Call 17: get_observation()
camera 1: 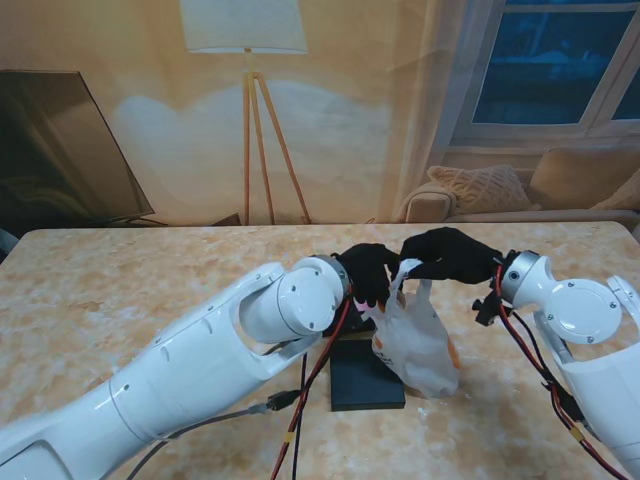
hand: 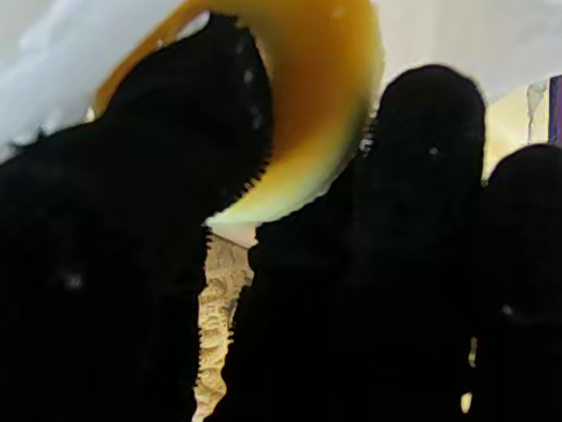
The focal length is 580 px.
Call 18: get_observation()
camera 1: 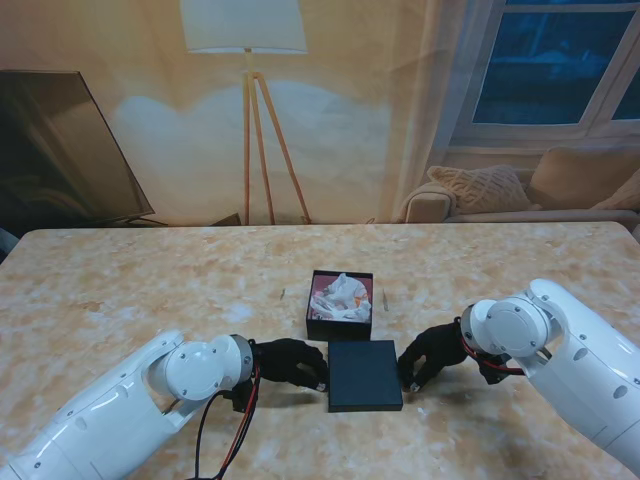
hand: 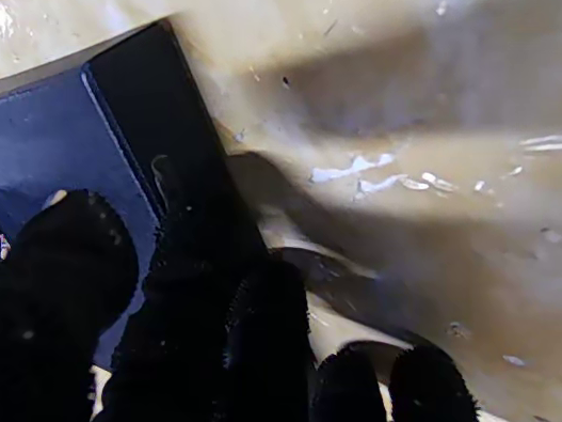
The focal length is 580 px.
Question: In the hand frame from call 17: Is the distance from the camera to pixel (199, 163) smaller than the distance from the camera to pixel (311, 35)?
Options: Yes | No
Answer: Yes

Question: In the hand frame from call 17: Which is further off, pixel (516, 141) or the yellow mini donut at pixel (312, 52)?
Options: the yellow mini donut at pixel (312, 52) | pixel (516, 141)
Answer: pixel (516, 141)

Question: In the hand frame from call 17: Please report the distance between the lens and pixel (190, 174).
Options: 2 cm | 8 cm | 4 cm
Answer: 8 cm

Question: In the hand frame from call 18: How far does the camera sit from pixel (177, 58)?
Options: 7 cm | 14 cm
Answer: 14 cm

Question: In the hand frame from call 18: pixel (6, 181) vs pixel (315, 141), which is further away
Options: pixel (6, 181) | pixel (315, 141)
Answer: pixel (6, 181)

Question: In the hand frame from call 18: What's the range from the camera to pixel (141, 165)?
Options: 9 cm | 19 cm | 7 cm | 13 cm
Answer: 13 cm

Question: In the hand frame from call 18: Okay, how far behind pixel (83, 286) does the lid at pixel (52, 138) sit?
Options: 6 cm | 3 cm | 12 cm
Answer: 6 cm

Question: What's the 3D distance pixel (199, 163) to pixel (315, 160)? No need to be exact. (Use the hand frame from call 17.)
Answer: 4 cm

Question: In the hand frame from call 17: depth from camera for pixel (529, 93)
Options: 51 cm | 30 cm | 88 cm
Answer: 30 cm

